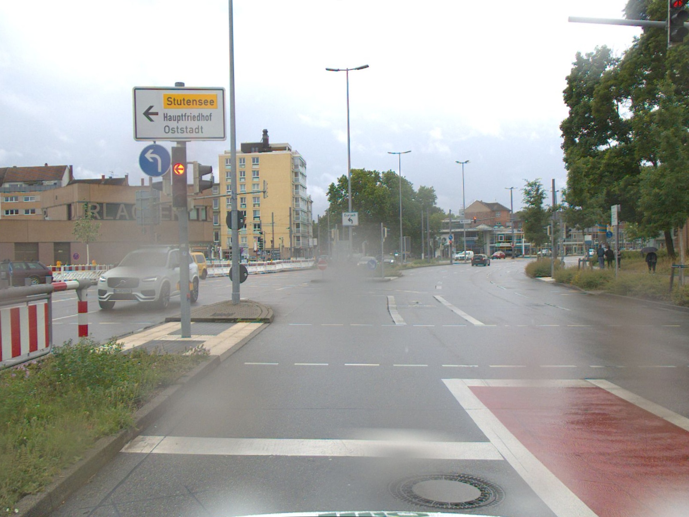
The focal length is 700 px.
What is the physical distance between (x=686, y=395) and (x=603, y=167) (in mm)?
42243

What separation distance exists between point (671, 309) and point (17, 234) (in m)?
49.2

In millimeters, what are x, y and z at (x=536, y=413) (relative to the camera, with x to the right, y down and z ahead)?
(1871, 1443, 6816)

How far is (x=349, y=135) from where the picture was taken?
137 feet

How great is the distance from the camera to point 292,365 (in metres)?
9.84

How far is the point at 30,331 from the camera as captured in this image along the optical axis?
786cm

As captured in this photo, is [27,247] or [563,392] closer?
[563,392]

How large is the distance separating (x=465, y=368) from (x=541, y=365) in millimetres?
1179

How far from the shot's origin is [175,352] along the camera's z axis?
1089 cm

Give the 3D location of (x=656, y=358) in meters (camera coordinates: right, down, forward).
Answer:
(4.70, 1.43, 10.54)

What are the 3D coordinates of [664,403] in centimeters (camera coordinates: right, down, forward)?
(337, 146, 739)

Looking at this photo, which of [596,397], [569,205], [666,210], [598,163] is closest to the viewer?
[596,397]

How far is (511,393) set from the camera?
26.2ft

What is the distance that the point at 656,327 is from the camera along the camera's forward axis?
15.1 m

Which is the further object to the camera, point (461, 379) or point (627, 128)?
point (627, 128)

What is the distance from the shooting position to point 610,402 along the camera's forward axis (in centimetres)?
740

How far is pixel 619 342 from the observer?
12.7 meters

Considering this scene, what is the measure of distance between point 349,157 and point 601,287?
17162 millimetres

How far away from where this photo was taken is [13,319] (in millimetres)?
7430

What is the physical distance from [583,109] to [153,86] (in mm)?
43015

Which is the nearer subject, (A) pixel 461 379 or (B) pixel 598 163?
(A) pixel 461 379

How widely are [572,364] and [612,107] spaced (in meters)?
44.5

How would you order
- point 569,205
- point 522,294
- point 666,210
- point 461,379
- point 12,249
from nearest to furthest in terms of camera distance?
point 461,379 → point 666,210 → point 522,294 → point 569,205 → point 12,249
